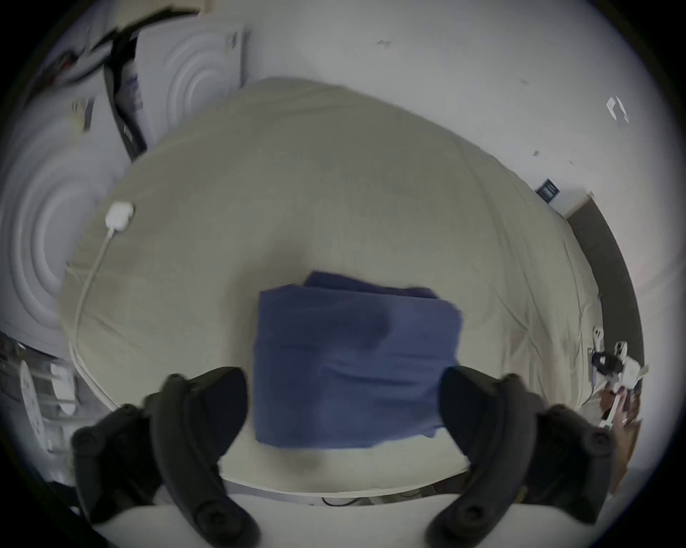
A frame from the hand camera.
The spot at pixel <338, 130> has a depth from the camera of 44.8 cm.
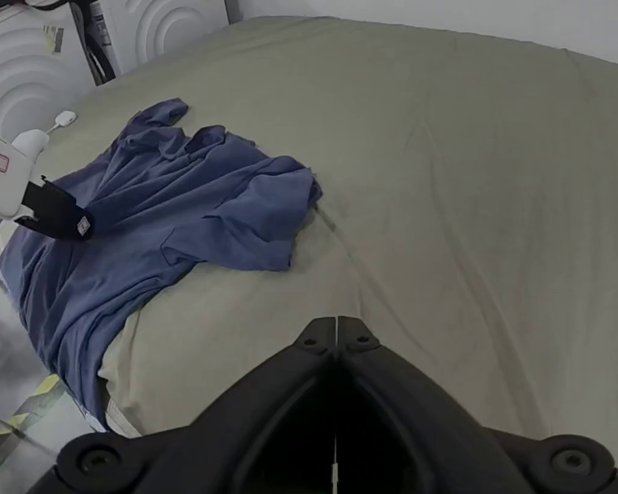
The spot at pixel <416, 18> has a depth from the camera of 94.2 cm.
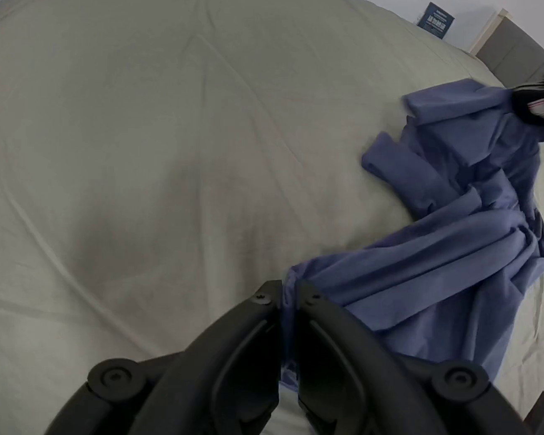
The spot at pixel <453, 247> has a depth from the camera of 13.0 cm.
